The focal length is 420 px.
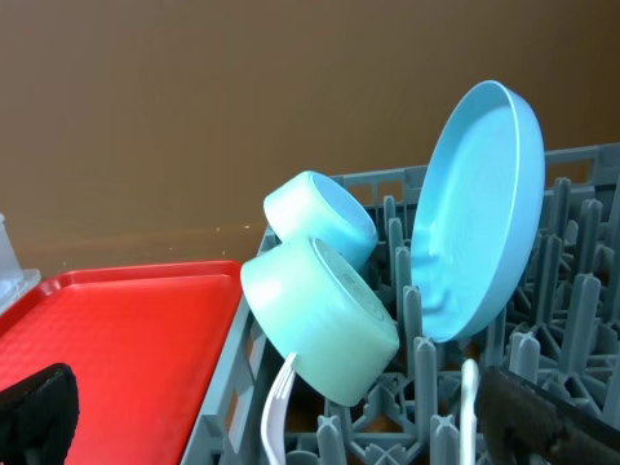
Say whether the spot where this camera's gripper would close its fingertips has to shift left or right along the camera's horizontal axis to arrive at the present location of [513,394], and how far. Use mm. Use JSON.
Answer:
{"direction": "right", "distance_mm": 47}

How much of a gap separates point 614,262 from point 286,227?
26.3cm

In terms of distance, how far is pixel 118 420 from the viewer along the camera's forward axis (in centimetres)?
32.1

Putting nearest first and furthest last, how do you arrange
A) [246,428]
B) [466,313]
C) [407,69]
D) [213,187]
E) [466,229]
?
[246,428] < [466,313] < [466,229] < [407,69] < [213,187]

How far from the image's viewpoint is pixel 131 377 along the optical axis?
363 millimetres

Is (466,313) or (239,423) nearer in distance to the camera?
(239,423)

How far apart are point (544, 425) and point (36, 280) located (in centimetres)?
64.3

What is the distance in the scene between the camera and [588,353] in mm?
303

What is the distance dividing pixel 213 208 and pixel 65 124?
0.838 feet

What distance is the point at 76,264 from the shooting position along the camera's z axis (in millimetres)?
596

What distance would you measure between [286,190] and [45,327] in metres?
0.326

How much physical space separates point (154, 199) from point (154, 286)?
0.190 m

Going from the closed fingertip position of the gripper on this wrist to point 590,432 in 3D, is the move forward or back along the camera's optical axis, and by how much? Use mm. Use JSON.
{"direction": "back", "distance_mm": 27}

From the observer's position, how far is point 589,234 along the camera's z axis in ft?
1.244

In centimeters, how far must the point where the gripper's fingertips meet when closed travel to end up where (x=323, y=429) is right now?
11.3

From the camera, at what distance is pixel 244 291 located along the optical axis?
0.795ft

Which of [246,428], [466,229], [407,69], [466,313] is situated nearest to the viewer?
[246,428]

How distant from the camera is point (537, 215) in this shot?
0.731ft

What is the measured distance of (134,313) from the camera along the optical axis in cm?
45.7

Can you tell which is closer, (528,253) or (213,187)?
(528,253)

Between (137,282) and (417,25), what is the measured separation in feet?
1.551

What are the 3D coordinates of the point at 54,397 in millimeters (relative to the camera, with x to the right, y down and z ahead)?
(-52, 34, 81)

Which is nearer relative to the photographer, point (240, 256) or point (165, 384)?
point (165, 384)

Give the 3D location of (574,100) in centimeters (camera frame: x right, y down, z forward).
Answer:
(33.0, -16.6, 54.8)

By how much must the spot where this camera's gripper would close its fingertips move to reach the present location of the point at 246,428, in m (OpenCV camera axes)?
(-0.028, 0.074, 0.134)

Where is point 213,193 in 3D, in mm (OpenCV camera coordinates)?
(-148, -60, 631)

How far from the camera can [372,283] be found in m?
0.411
